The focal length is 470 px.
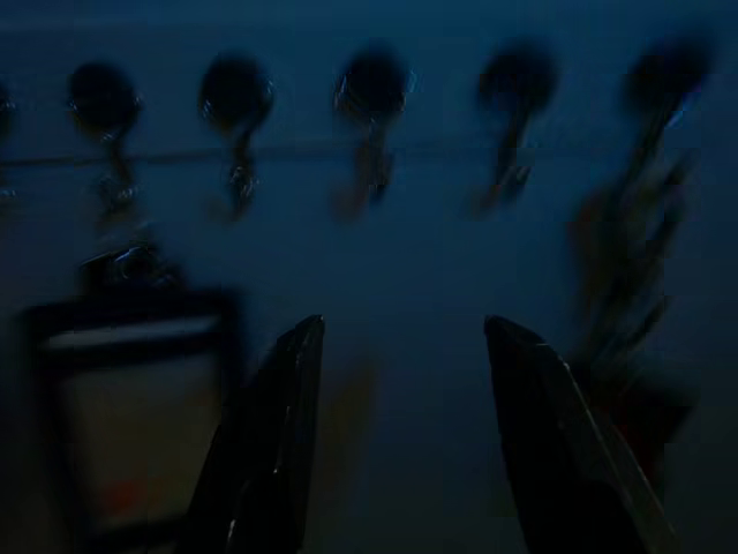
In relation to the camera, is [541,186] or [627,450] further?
[541,186]

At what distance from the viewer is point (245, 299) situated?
0.481 feet

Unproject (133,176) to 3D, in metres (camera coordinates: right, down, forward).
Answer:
(-0.070, -0.029, 0.137)

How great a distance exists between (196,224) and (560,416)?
0.371 ft

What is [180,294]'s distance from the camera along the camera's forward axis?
0.144 metres

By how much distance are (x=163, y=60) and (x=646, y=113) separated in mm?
135

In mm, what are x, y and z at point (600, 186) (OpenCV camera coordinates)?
(68, -26, 139)

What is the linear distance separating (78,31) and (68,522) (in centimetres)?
14.9

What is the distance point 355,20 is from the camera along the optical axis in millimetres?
125

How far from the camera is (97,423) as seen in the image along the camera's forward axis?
0.465 ft

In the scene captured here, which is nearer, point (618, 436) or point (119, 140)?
point (618, 436)

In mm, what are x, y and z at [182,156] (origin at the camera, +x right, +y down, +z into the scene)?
(-55, -34, 136)

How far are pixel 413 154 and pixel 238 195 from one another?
0.053 meters

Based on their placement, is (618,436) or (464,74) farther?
(464,74)

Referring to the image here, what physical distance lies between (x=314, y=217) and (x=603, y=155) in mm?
87

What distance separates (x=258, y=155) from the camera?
0.136 meters

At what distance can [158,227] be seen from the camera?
14.1 centimetres

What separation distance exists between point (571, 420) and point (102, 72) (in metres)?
0.143

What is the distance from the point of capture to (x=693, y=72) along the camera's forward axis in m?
0.127

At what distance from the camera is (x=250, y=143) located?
13.5cm

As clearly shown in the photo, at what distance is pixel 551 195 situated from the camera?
14.0 cm
